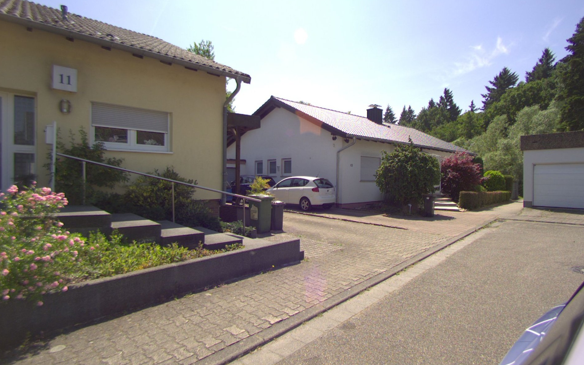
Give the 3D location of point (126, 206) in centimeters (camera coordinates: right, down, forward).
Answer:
(-328, 47, 608)

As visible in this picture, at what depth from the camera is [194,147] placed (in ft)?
25.8

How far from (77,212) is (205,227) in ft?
8.52

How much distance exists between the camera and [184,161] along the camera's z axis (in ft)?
25.2

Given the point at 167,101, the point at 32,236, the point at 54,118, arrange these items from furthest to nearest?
the point at 167,101 > the point at 54,118 > the point at 32,236

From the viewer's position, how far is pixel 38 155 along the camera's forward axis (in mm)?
5804

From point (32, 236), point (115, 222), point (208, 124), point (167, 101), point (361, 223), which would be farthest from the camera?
point (361, 223)

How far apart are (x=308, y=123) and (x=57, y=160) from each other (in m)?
13.1

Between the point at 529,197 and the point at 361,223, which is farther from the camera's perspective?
the point at 529,197

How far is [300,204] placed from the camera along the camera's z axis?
14424 millimetres

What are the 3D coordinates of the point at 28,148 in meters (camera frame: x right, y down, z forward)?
(-5.16, -0.65, 5.97)

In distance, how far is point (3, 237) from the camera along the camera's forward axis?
9.95 ft

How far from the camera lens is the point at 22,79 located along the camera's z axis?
5614mm

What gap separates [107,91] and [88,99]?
1.30 feet

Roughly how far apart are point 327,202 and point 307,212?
1.07 m

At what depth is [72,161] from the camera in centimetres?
574

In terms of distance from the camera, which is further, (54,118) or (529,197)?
(529,197)

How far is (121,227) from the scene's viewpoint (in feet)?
13.8

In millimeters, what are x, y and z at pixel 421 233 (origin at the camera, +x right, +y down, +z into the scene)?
(3680, 1397, 8756)

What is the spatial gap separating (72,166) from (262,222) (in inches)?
183

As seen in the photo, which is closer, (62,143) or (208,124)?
(62,143)

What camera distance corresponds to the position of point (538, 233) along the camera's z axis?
358 inches

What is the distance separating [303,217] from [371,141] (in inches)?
282
